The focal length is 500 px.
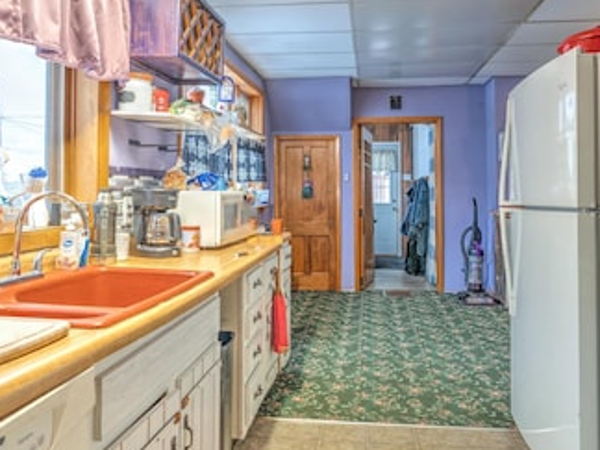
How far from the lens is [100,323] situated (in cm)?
112

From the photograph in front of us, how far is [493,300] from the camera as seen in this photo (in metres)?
5.28

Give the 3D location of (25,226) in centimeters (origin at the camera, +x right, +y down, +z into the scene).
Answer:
(-106, 0, 193)

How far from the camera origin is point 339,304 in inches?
205

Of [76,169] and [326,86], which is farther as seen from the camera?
[326,86]

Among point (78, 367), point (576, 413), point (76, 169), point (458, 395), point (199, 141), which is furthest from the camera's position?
point (199, 141)

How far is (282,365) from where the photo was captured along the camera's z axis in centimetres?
318

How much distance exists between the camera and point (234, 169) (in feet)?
14.7

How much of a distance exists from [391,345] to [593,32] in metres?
2.65

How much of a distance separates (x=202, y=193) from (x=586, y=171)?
178cm

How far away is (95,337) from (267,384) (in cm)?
182

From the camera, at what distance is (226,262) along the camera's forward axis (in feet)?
7.19

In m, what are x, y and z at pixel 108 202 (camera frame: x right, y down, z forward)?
(-0.84, -0.11, 2.18)

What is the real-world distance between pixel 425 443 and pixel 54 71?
2450mm

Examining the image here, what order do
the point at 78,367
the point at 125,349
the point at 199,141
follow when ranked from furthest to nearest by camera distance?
the point at 199,141, the point at 125,349, the point at 78,367

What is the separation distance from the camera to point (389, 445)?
245cm

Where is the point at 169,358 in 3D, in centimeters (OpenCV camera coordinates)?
(-36, 36, 141)

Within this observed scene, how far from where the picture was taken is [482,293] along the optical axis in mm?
5479

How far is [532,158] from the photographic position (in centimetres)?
212

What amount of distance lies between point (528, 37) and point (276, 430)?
11.9 feet

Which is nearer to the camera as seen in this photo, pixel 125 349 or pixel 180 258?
pixel 125 349

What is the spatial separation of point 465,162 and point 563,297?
416 cm
